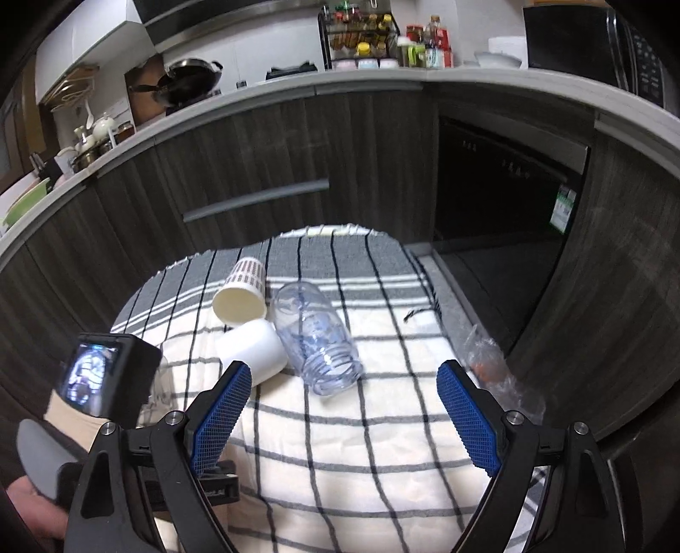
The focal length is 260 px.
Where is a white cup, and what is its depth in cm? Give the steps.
Location: (256, 344)
Edge pixels: (238, 326), (265, 380)
Size in pixels = √((265 - 238)² + (380 - 326)²) = 60 px
Real size ≈ 6.3 cm
Depth = focal length × real size / size in pixels = 260 × 6.3 / 60 = 27.3 cm
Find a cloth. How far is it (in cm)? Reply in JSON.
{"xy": [369, 467], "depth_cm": 20.3}
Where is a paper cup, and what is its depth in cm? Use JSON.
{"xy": [239, 300], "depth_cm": 31.8}
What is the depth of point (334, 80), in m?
0.616
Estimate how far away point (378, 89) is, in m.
0.658
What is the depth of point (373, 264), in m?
0.415
